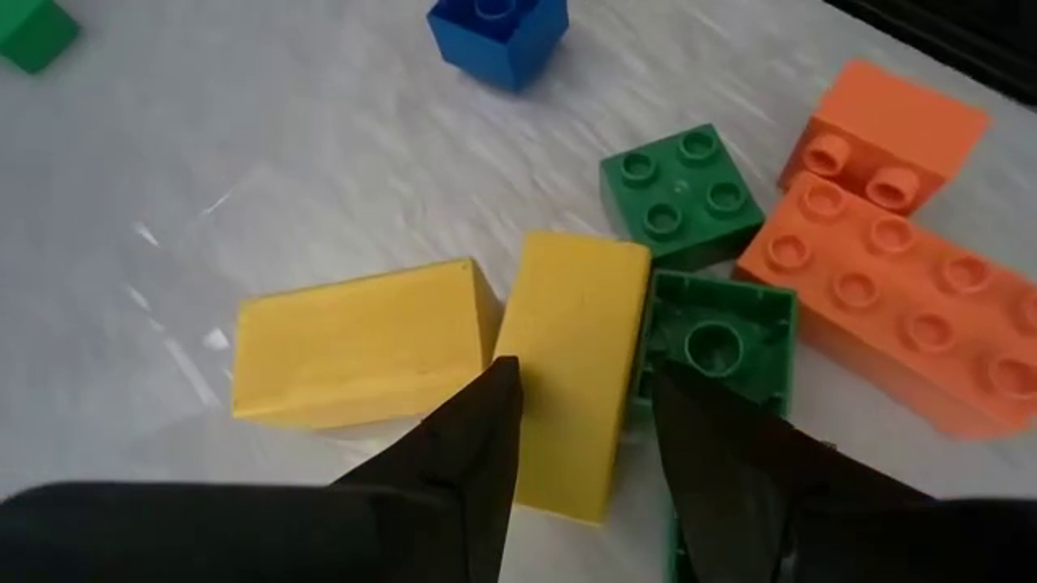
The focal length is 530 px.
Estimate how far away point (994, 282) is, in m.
0.110
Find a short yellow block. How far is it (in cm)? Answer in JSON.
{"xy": [566, 365], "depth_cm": 11.0}
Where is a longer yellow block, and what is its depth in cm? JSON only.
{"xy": [360, 344], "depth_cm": 11.9}
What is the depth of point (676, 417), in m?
0.089
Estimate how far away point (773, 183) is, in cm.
15.1
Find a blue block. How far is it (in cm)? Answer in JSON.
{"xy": [498, 29], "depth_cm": 15.6}
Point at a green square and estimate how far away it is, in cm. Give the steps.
Position in the image: (681, 191)
Opposite edges: (617, 225), (745, 181)
Apparent size = sqrt((745 - 617)^2 + (225 - 181)^2) = 135 px
True size ≈ 3.2 cm
Distance = focal length * true size / apparent size = 530 * 3.2 / 135 = 12.6 cm
